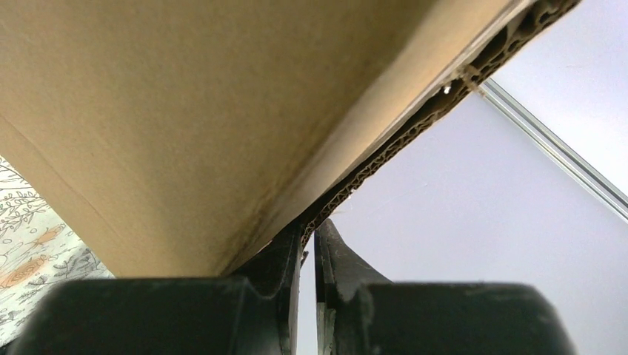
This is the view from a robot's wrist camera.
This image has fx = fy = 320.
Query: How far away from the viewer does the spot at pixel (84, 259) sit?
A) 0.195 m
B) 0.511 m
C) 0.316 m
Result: C
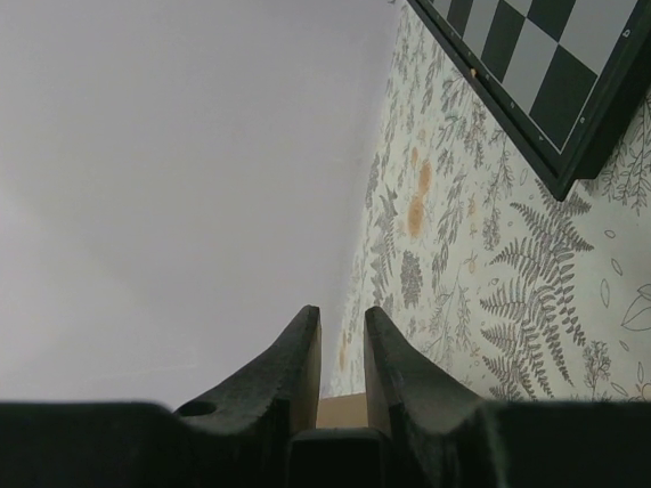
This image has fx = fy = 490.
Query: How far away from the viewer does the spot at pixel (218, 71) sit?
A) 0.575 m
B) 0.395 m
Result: A
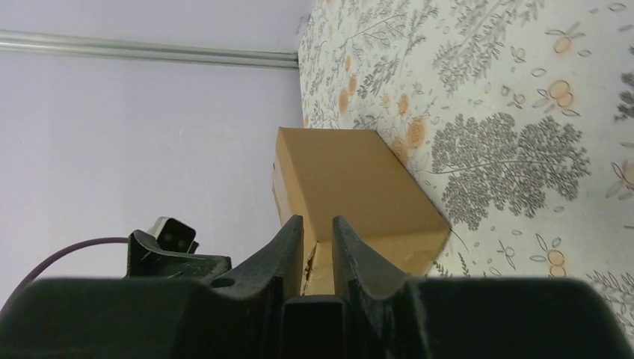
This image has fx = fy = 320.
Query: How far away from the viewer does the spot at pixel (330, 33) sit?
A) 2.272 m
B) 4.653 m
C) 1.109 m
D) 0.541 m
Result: D
